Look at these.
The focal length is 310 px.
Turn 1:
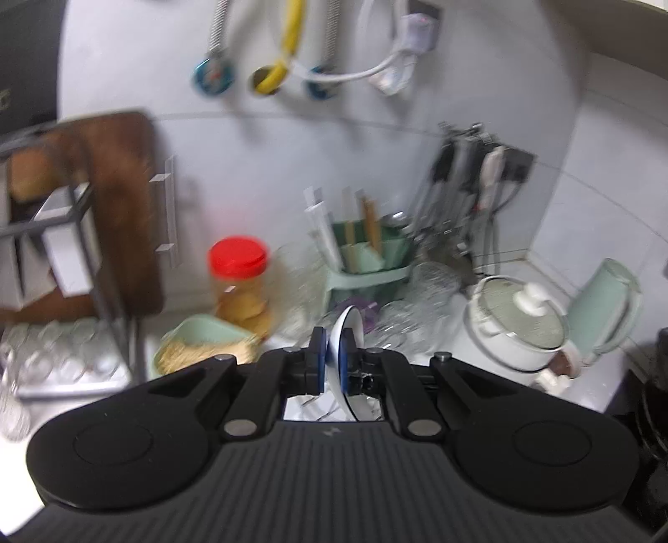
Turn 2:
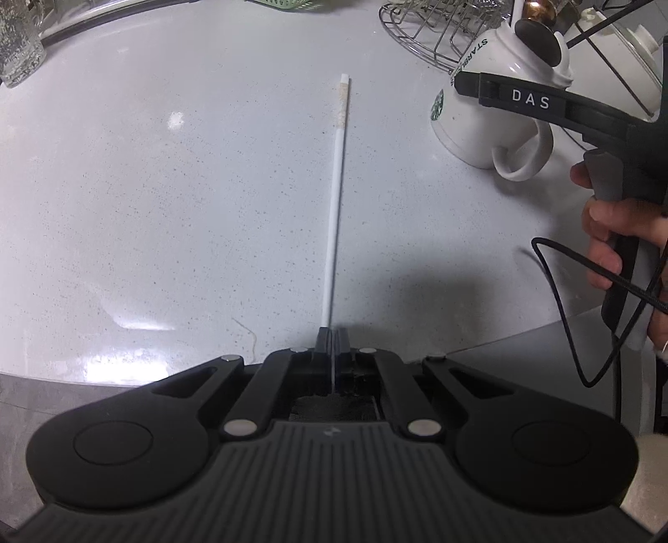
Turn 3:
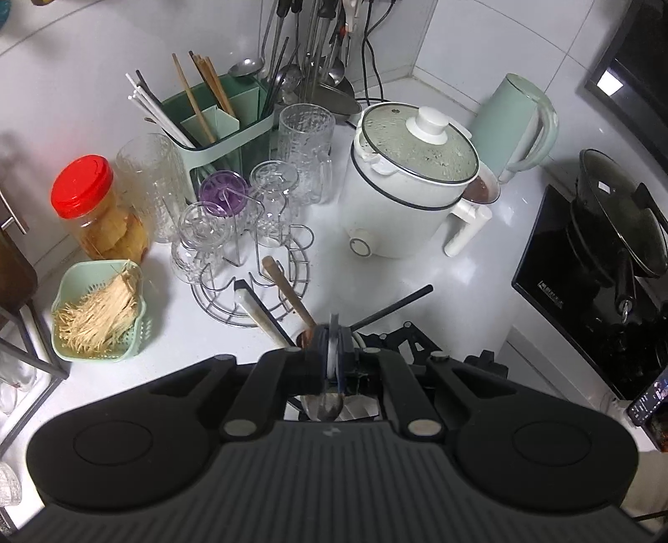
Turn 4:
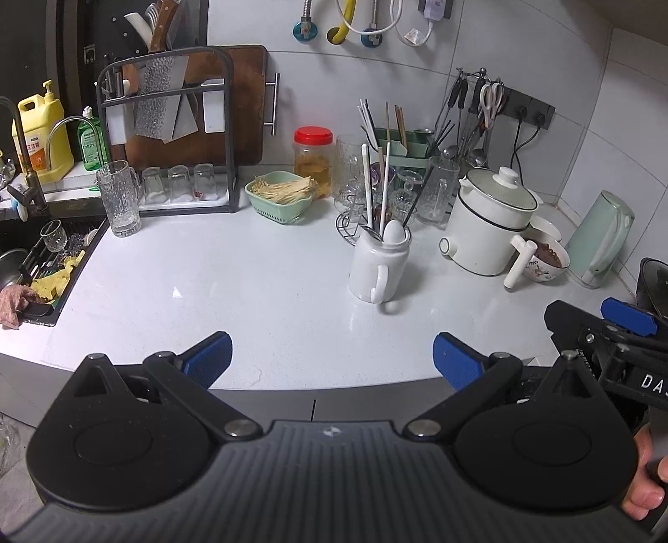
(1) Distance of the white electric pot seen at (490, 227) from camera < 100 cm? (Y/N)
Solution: Y
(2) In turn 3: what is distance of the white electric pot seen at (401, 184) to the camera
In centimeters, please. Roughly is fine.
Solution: 35
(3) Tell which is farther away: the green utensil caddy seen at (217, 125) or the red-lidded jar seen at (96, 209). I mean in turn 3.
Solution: green utensil caddy
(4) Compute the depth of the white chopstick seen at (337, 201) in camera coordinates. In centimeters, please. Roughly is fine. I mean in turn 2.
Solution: 22
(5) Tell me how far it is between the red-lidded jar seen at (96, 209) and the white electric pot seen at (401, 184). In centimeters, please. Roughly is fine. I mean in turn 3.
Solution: 36
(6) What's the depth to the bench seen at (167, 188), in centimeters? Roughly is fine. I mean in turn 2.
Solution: 20
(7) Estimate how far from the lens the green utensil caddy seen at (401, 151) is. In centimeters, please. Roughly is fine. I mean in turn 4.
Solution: 71
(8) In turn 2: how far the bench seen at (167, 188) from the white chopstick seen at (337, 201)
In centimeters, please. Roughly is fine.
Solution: 12
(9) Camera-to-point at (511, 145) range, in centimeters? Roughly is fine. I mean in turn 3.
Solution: 55
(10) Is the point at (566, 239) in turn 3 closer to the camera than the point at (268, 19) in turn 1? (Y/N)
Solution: N
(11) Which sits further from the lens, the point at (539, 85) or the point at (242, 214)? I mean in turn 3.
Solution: point at (539, 85)
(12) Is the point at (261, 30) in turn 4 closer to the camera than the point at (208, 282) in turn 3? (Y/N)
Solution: N
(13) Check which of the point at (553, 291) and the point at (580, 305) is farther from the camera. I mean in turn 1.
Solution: point at (553, 291)
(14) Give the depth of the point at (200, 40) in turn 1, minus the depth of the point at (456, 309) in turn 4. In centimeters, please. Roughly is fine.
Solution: -24
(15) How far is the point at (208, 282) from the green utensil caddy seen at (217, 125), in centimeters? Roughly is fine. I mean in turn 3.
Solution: 22
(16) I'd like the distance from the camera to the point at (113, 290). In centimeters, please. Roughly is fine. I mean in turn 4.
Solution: 48
